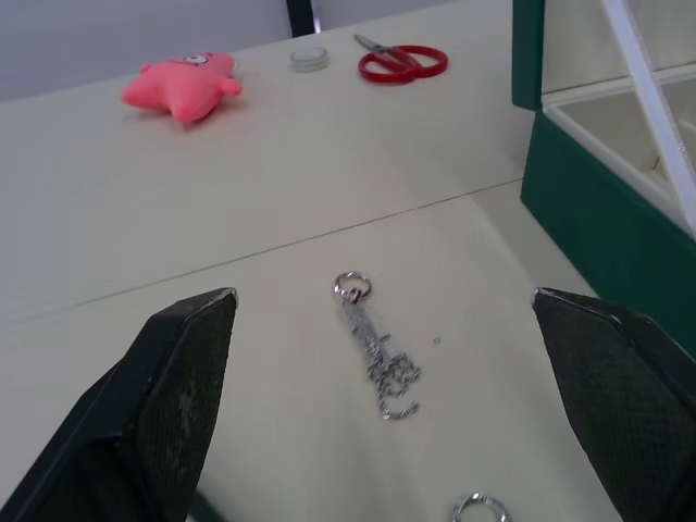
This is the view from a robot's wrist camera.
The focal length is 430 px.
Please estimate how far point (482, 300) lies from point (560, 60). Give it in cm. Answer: about 12.5 cm
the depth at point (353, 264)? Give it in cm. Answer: about 23.8 cm
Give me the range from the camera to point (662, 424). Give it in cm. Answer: about 6.1 cm
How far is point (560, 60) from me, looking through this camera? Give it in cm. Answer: about 20.9 cm
